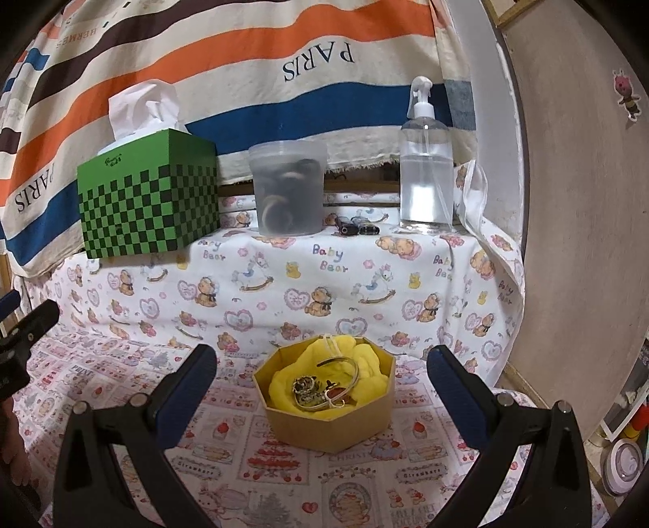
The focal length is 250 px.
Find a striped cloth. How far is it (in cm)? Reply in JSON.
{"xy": [255, 72], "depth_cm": 25.9}
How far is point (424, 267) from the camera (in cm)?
25.5
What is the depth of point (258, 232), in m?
0.291
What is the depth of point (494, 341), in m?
0.285
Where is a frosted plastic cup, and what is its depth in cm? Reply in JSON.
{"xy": [287, 171], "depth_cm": 24.3}
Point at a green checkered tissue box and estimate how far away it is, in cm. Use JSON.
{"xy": [147, 195], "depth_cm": 20.7}
